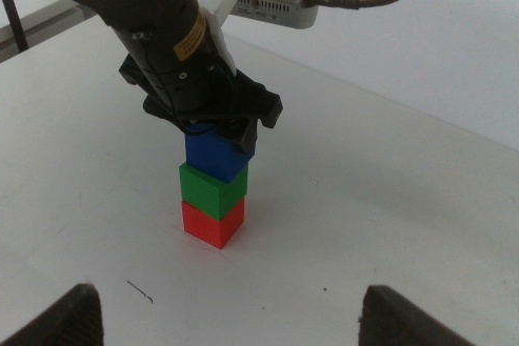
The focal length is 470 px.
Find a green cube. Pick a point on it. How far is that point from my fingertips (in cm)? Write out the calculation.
Where the fingertips would meet: at (229, 320), depth ≈ 11.9 cm
Green cube: at (213, 196), depth ≈ 46.0 cm
Ahead = object depth - fingertip depth = 46.0 - 11.9 = 34.1 cm
Right of the fingertips ≈ 0.5 cm
Down from the fingertips ≈ -2.8 cm
Distance = √(ahead² + right² + down²) = √(34.1² + 0.5² + (-2.8)²) = 34.2 cm
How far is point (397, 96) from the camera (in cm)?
70.1
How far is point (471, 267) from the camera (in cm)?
50.0
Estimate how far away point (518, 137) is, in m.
0.62
